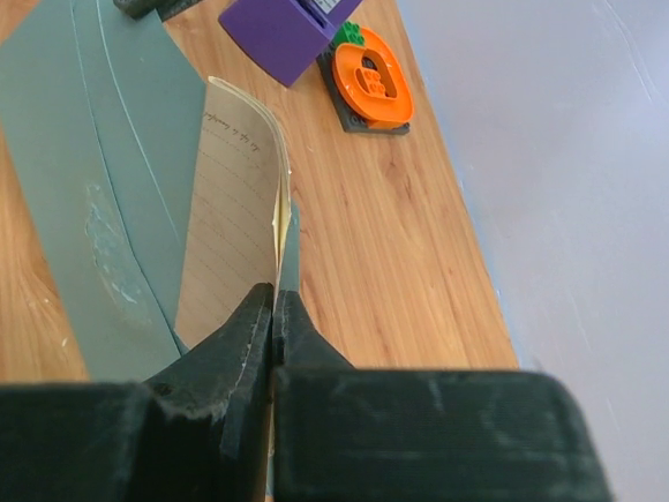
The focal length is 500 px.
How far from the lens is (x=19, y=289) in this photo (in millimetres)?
251

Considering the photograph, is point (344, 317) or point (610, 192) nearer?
point (344, 317)

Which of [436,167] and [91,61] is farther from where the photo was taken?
[436,167]

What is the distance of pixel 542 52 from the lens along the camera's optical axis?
637 millimetres

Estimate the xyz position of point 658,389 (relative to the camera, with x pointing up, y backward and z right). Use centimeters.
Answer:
(-14.8, -56.0, 34.6)

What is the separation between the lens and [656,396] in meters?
0.561

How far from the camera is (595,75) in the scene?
1.967 feet

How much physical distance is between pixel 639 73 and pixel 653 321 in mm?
275

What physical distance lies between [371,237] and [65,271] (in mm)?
328

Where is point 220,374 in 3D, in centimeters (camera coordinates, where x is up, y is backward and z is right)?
(-2.1, -8.3, -1.9)

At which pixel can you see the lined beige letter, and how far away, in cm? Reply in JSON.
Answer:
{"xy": [233, 220], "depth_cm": 15.0}

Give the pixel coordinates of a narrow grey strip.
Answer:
(287,254)

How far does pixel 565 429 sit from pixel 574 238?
639 millimetres

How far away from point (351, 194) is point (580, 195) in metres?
0.295

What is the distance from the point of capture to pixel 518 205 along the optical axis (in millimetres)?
655

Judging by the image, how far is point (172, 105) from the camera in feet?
0.517

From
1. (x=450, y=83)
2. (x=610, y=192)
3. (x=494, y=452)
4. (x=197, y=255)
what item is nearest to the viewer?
(x=494, y=452)

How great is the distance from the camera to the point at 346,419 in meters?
0.033

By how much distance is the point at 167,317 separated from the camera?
0.614 ft
